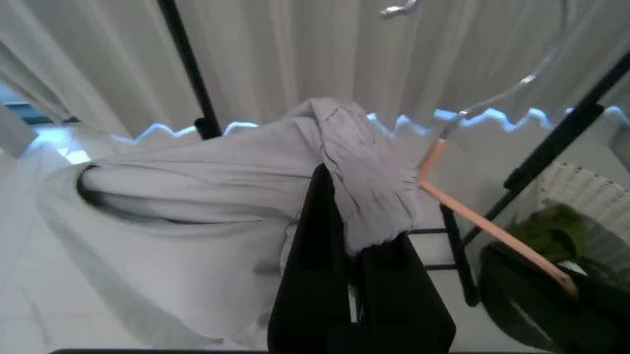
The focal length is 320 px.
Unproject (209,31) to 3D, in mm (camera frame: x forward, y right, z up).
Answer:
(1151, -379, 532)

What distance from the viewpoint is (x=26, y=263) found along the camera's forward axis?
4.017 ft

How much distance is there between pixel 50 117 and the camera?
4.817 feet

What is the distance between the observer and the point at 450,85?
137.9cm

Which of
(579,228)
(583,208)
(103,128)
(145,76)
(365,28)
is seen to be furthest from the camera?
(103,128)

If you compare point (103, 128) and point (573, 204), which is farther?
point (103, 128)

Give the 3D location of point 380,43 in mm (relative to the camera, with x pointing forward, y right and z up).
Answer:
(1198, 251, 507)

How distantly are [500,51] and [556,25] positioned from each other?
18.9 centimetres

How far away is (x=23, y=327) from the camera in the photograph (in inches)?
43.54

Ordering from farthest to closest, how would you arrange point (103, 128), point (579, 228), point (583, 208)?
1. point (103, 128)
2. point (583, 208)
3. point (579, 228)

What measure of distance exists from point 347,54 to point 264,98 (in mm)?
418

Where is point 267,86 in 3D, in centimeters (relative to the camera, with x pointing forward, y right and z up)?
(136.4, -19.8, 39.5)

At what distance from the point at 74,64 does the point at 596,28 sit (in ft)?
6.289

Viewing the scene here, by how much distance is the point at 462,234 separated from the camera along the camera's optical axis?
49.51 inches

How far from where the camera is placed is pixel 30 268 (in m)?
1.213

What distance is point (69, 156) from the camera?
1.472 m

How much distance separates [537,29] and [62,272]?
1.997 metres

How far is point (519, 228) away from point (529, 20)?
0.815 metres

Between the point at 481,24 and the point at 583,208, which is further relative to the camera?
the point at 481,24

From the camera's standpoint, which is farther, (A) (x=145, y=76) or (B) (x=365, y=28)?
(A) (x=145, y=76)

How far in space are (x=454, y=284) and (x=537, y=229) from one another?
49.6cm

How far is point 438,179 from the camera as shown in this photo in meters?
1.393

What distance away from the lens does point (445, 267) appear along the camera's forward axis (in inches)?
46.52
